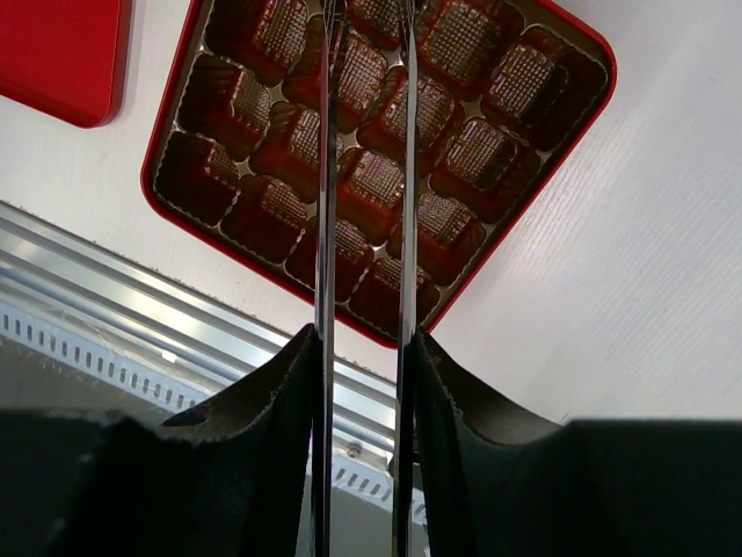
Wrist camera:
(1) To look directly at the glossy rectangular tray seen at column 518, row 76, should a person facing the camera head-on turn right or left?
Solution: left
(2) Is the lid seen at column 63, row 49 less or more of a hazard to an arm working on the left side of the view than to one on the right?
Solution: more
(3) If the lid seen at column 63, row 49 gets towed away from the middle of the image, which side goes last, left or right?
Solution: right
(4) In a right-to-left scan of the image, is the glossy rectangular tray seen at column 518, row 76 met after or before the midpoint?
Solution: before
